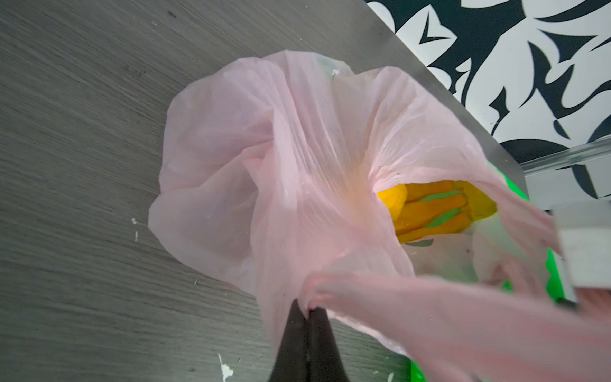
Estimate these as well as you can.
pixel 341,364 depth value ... 64 mm.
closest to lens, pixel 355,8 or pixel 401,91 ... Pixel 401,91.
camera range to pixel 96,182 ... 173 mm.
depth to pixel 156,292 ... 178 mm.
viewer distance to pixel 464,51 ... 543 mm.
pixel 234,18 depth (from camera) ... 279 mm.
